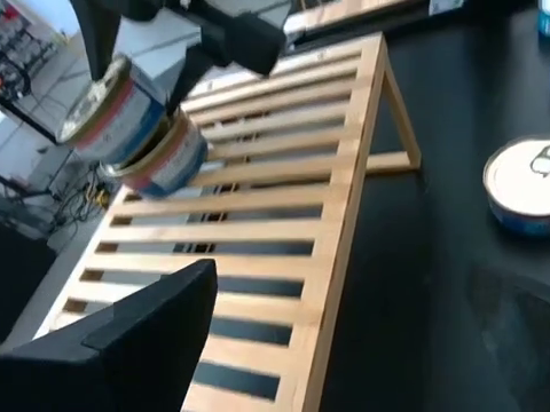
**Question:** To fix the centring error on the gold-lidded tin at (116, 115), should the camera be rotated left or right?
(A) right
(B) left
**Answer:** B

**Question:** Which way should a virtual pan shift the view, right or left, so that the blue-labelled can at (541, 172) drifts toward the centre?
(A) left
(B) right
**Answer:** B

